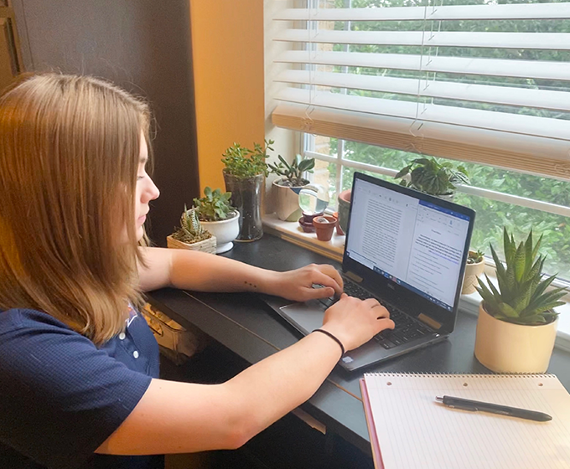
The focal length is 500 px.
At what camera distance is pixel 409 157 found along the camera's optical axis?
57.6 inches

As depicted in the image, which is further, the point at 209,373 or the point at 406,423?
the point at 209,373

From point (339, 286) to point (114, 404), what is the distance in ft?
2.05

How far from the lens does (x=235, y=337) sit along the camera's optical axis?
106cm

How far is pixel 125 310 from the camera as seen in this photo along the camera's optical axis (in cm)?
91

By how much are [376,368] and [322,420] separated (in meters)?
0.16

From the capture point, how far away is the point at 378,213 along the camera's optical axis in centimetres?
115

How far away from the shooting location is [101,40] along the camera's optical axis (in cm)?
160

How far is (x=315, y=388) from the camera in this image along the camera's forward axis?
33.7 inches

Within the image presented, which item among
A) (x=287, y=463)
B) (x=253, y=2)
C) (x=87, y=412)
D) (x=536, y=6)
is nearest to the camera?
(x=87, y=412)

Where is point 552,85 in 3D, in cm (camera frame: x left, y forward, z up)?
(-59, 111, 33)

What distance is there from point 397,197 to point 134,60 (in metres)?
1.10

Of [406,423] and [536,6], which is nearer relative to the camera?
[406,423]

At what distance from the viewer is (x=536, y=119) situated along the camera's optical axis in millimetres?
1091

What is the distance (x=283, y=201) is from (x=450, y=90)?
2.13 feet

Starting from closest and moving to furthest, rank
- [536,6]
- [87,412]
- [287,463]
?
[87,412], [536,6], [287,463]

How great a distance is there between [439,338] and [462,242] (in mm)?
217

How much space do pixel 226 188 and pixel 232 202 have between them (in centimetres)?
5

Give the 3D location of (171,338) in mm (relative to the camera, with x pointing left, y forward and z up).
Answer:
(341, 1497, -313)

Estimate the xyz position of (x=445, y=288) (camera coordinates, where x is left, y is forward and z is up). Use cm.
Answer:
(-32, 100, -11)

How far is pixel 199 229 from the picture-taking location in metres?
1.43

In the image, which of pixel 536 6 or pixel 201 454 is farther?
pixel 201 454

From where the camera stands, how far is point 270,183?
1.71 m
